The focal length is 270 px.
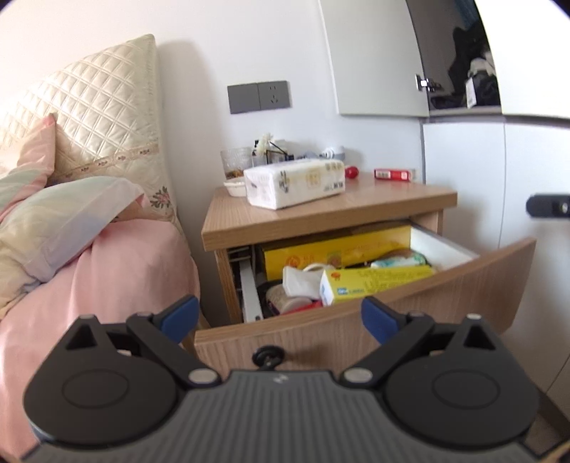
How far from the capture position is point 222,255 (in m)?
0.343

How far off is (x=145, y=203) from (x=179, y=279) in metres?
0.166

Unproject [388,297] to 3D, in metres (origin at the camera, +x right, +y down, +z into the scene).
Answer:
(0.079, 0.046, 0.185)

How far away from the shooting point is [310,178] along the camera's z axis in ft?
1.221

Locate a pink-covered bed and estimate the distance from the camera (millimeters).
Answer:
(107,271), 287 millimeters

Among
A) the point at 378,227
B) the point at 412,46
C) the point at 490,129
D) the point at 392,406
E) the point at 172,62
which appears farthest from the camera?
the point at 412,46

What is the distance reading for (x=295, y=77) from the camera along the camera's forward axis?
669mm

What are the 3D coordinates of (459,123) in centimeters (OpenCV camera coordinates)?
(52.2, -33.9, 60.0)

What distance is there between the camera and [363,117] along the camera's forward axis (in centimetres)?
74.1

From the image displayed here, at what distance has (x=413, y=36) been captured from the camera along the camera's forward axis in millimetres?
638

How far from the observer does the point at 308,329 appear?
17.3 centimetres

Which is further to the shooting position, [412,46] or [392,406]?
[412,46]

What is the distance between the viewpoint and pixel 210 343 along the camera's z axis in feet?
0.533

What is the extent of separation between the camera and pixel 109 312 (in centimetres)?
23.3

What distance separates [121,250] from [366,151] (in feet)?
2.394

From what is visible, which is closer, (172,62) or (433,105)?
(172,62)

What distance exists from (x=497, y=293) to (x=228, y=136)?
0.703m

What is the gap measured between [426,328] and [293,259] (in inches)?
12.16

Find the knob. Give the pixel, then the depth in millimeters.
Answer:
[268,355], 166 millimeters
